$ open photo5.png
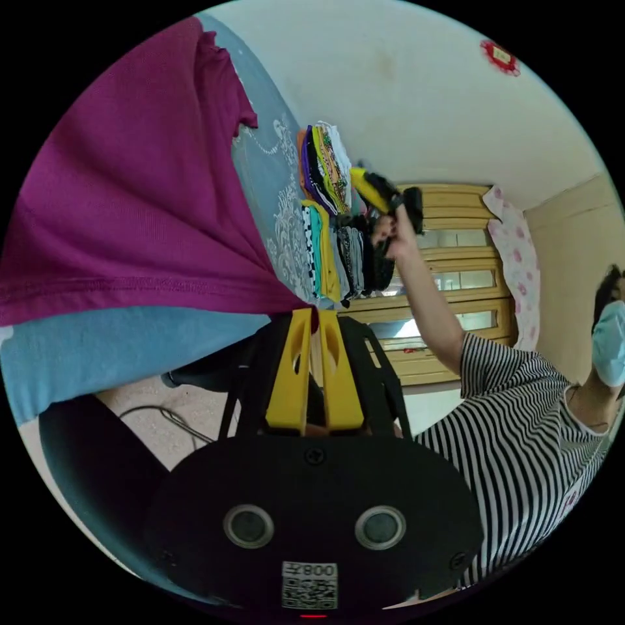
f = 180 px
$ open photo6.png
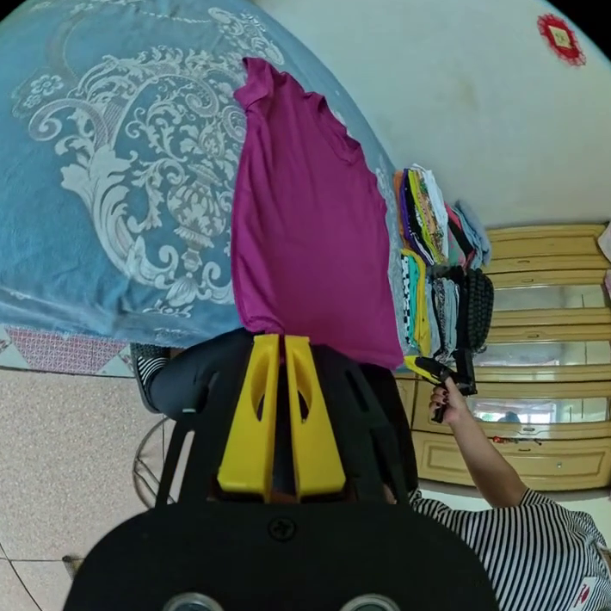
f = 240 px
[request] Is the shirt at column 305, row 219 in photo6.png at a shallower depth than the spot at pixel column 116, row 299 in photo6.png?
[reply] No.
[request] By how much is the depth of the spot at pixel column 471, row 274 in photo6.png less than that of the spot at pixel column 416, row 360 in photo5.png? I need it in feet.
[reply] 3.0ft.
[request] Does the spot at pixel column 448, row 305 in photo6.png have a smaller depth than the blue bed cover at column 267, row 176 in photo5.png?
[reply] No.
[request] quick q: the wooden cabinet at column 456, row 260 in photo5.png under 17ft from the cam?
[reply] Yes.
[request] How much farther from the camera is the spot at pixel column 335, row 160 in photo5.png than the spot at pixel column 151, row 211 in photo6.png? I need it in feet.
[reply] 2.3ft.
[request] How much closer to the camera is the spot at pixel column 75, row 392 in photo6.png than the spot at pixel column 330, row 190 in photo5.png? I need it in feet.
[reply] 1.3ft.
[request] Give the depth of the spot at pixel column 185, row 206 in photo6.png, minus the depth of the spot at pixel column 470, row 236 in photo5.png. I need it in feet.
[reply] -5.6ft.
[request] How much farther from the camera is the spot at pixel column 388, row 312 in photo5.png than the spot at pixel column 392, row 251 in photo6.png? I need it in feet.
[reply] 4.4ft.
